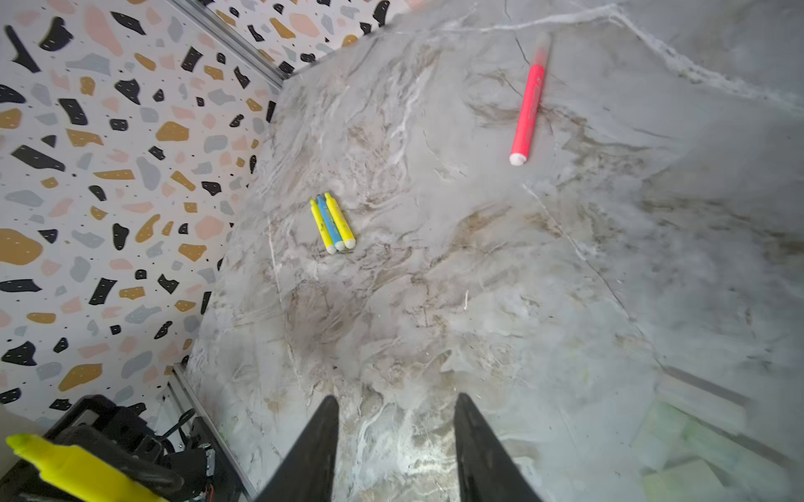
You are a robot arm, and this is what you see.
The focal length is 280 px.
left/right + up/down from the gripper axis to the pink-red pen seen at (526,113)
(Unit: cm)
Right: 13 centimetres / up: 7 centimetres.
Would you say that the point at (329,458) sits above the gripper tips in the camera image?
No.
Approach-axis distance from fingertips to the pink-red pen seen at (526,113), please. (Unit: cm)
24 centimetres.
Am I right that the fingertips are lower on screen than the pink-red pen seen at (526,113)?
Yes.
